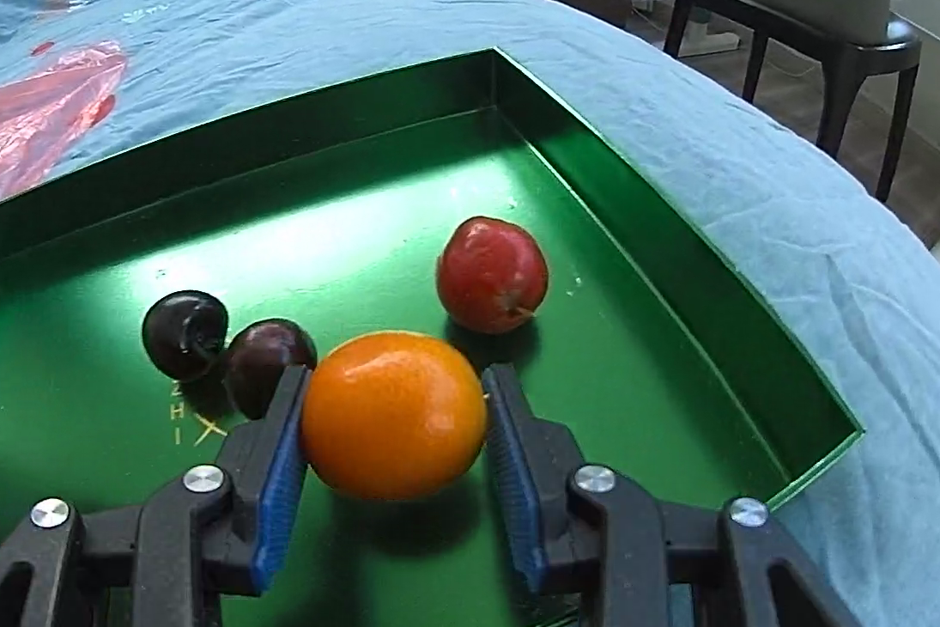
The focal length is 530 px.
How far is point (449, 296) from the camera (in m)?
0.150
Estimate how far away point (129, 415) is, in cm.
15.2
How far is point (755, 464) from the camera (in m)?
0.108
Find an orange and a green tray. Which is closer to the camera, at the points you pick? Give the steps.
Orange: pixel (391, 426), depth: about 9.4 cm
Green tray: pixel (315, 210), depth: about 21.5 cm
Comparison: 9.4 < 21.5
Closer: orange
